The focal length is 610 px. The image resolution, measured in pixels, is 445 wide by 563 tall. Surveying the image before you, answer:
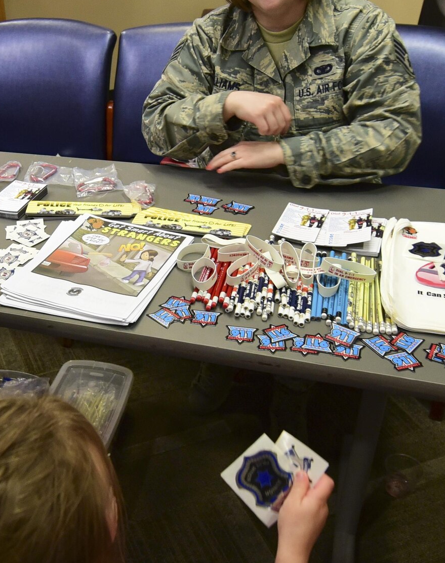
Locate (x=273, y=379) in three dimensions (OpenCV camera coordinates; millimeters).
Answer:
(168, 323, 1982)

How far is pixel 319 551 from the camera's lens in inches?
58.1

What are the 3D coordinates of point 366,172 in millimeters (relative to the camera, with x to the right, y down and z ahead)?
(348, -259, 1500)

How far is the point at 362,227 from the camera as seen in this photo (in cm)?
131

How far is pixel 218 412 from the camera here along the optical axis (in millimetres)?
1910

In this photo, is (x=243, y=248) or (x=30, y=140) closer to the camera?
(x=243, y=248)

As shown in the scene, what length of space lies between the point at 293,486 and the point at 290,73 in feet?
3.68

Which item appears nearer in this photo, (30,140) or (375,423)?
(375,423)

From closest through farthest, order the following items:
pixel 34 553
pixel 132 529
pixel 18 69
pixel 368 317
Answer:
1. pixel 34 553
2. pixel 368 317
3. pixel 132 529
4. pixel 18 69

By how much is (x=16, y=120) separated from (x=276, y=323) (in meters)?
1.54

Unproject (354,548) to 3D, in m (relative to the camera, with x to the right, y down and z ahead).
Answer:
(0.33, 0.66, 1.44)

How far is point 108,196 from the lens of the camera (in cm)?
150

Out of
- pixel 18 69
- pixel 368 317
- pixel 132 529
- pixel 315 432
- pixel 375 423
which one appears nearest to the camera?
pixel 368 317

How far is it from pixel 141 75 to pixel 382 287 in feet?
4.22

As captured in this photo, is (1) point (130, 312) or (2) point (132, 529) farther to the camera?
(2) point (132, 529)

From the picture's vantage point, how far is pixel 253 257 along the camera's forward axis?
1.16m

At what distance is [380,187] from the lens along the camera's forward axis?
1.52m

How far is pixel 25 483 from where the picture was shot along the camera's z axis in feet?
1.77

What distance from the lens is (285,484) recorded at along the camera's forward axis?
36.9 inches

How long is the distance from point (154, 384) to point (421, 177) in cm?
109

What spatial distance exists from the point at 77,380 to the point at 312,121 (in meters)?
0.95

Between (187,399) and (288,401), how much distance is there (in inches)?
13.8

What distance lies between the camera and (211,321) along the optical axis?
1.05 m
